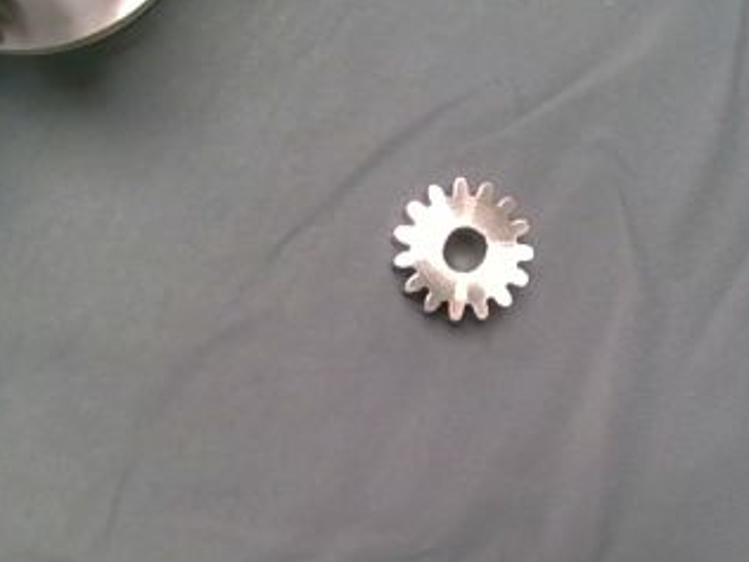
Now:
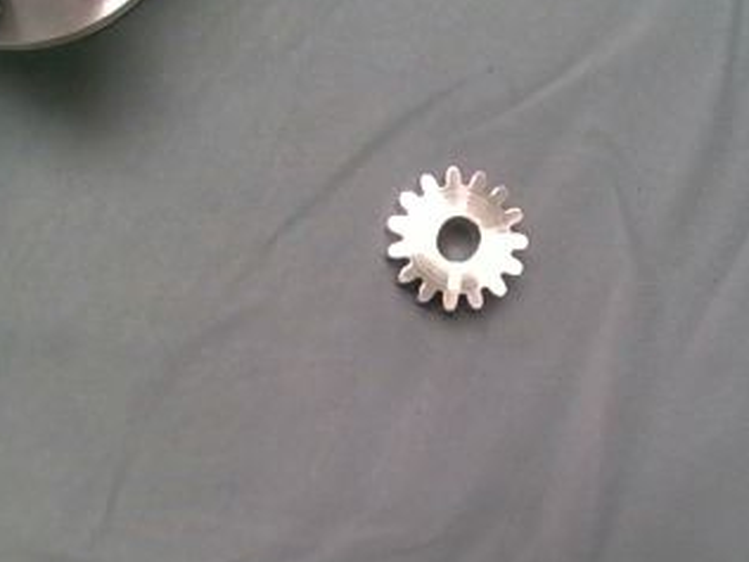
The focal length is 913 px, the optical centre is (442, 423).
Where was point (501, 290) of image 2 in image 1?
[506, 301]
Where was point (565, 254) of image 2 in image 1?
[570, 266]
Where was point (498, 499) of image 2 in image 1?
[500, 508]
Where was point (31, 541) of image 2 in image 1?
[34, 545]
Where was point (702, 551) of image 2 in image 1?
[702, 561]
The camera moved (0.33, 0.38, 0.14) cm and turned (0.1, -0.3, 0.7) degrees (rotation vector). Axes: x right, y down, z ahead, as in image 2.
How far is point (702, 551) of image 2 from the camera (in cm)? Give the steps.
Match in image 1: (702, 561)
Lens distortion: small
Corrected for the turn = (702, 561) rotated by (-0.1, 0.3, -0.7) degrees = (709, 560)
Parallax in y = 560 - 551 = 9 px, too small to triangulate
Depth by eye ≈ 37.9 cm
